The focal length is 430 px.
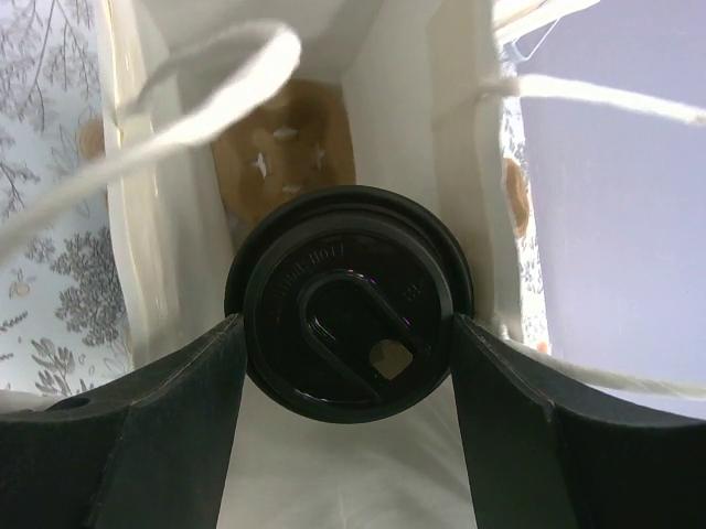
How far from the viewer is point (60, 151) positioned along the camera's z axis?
0.298 metres

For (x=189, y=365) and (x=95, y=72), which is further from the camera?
(x=95, y=72)

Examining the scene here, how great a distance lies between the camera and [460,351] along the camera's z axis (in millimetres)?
126

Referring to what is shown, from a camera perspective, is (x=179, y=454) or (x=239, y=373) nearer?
(x=179, y=454)

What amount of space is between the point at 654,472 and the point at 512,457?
0.039 meters

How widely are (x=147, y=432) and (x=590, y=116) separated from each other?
715 millimetres

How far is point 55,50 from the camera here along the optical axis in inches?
11.62

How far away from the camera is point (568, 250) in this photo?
2.277 ft

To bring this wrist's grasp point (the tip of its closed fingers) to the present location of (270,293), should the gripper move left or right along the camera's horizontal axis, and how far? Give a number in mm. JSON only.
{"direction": "left", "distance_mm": 26}

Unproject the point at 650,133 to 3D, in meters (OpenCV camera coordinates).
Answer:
(0.400, -0.182, 0.576)

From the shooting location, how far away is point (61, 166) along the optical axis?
29.8 centimetres

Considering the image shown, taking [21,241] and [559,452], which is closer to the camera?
[559,452]

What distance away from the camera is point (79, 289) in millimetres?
306

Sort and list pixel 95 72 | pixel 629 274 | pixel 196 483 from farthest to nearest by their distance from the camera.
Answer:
1. pixel 629 274
2. pixel 95 72
3. pixel 196 483

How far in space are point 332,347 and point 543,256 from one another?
0.668 metres

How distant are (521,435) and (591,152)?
26.39 inches

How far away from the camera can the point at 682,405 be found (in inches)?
24.84

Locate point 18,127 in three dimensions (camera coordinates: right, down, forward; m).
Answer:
(-0.221, -0.094, 0.283)

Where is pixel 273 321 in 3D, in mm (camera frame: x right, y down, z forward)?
(-27, 17, 144)

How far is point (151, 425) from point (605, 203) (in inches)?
27.87

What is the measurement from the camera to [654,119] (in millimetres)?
569

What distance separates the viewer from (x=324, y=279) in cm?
14.0

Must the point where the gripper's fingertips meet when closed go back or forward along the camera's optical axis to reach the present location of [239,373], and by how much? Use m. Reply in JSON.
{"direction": "back", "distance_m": 0.022}

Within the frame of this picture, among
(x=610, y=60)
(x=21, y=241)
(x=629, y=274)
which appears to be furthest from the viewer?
(x=629, y=274)

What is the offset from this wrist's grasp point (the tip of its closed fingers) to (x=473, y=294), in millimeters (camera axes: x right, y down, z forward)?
(43, -10, 2)

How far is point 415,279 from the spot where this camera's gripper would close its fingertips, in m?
0.028

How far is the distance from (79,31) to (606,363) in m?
0.788
